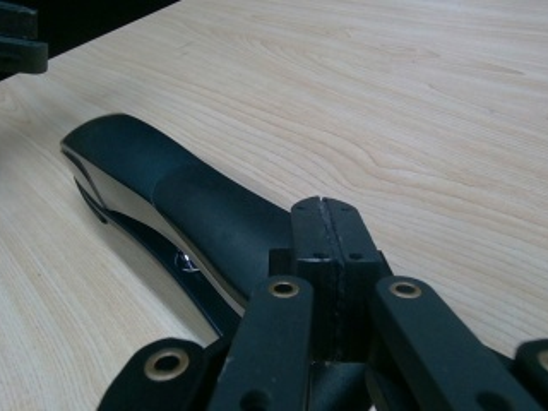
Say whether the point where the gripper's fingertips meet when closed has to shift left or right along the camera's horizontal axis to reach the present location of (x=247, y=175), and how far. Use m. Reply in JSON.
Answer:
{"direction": "left", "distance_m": 0.032}

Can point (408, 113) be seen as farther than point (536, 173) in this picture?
Yes

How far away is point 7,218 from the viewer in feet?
0.895

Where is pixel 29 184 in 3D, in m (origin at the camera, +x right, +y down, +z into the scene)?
(-0.192, -0.017, 0.299)

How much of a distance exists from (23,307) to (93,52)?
1.233 ft

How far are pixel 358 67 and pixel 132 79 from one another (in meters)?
0.237

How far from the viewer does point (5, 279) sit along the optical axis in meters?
0.231

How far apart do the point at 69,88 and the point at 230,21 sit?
0.209 meters

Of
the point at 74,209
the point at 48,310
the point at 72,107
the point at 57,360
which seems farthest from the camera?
the point at 72,107

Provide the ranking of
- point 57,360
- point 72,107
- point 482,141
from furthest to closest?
1. point 72,107
2. point 482,141
3. point 57,360

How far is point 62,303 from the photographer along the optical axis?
212 mm

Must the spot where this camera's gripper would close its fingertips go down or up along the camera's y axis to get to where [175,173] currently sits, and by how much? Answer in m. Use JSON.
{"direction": "up", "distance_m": 0.022}

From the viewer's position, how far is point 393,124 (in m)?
0.276

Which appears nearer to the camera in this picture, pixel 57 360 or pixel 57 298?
pixel 57 360

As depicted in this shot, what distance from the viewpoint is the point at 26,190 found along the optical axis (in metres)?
0.292

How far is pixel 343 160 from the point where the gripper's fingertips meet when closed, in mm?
154

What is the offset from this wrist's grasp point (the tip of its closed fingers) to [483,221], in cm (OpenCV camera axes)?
(10.4, 0.3, 9.0)

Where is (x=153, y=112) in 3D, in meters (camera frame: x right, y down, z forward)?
(-0.111, -0.086, 0.346)

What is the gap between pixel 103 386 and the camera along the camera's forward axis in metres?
0.175

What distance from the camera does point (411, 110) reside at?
0.931 ft

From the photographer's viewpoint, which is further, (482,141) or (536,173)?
(482,141)

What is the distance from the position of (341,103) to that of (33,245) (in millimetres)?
247

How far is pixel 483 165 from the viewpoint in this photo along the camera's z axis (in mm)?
231

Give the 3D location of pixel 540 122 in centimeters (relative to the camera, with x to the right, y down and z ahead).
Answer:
(18.6, -5.8, 25.0)

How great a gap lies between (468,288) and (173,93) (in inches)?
12.08

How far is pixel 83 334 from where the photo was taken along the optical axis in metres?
0.196
